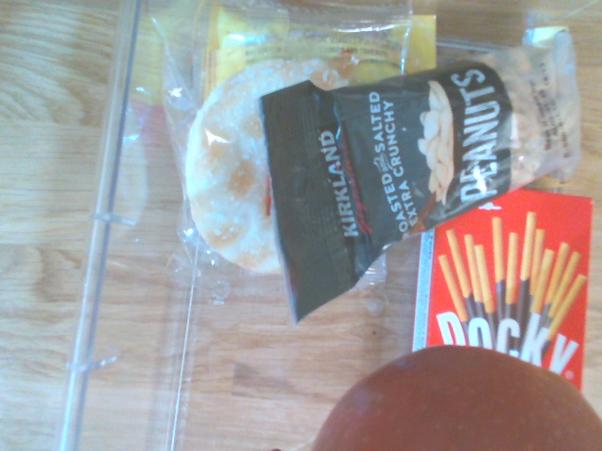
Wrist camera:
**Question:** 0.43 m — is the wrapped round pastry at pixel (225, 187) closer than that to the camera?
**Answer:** yep

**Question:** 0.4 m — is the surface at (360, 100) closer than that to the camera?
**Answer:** yep

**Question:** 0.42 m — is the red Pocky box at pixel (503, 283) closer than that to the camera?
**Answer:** yep

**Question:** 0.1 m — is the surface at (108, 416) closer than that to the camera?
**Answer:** nope

